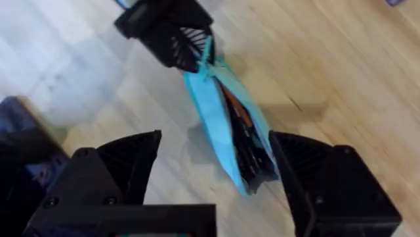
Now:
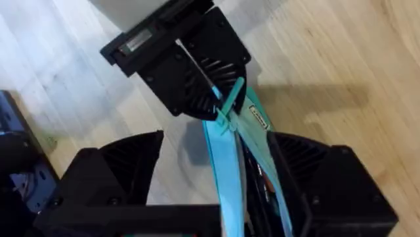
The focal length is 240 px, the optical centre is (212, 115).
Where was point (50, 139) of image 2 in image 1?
[60, 130]
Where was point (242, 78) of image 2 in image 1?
[209, 37]
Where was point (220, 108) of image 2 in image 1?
[200, 60]
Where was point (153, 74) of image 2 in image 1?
[150, 38]
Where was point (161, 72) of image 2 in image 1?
[156, 36]
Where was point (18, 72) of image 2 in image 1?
[23, 79]
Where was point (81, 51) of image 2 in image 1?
[77, 51]
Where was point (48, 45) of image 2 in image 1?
[48, 52]
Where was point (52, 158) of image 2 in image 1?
[64, 146]
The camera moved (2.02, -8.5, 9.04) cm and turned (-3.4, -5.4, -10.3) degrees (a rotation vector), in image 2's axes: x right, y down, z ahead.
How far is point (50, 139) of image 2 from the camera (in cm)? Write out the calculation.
Match in image 1: (60, 130)
Lens distortion: small
Corrected for the turn = (60, 130) rotated by (3.4, 5.4, 10.3) degrees = (91, 91)
Parallax in y = 91 - 139 = -48 px
Pixels from centre = 91 - 115 = -24 px
Depth = (focal length * move down - pixels from centre * move ahead) / parallax = (240 * (-8.5) - (-24) * 9.04) / (-48) = (-2040 - (-216.96)) / (-48) = -1823.04 / (-48) = 38.0 cm
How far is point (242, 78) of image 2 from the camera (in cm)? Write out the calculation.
Match in image 1: (209, 37)
Lens distortion: small
Corrected for the turn = (209, 37) rotated by (3.4, 5.4, 10.3) degrees = (247, 23)
Parallax in y = 23 - 78 = -55 px
Pixels from centre = 23 - 115 = -92 px
Depth = (focal length * move down - pixels from centre * move ahead) / parallax = (240 * (-8.5) - (-92) * 9.04) / (-55) = (-2040 - (-831.68)) / (-55) = -1208.32 / (-55) = 22.0 cm
